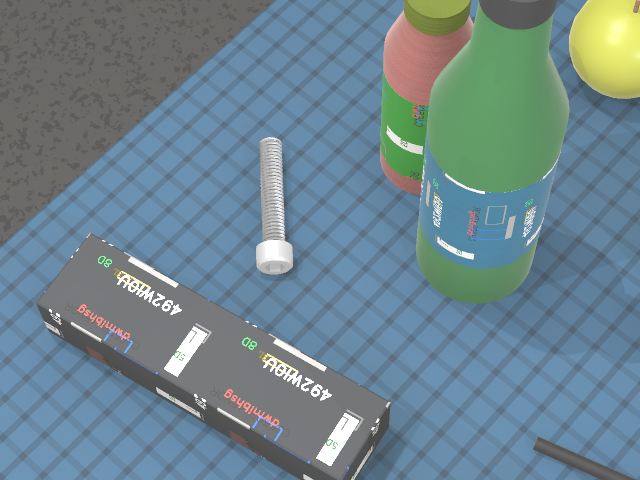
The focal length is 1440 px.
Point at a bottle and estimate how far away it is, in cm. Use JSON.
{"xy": [491, 153], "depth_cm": 59.9}
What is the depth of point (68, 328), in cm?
69.6
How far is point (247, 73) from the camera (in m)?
0.792
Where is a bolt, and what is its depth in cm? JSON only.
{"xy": [272, 213], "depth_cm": 73.6}
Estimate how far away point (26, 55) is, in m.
1.572
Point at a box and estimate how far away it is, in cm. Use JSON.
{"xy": [214, 364], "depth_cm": 67.5}
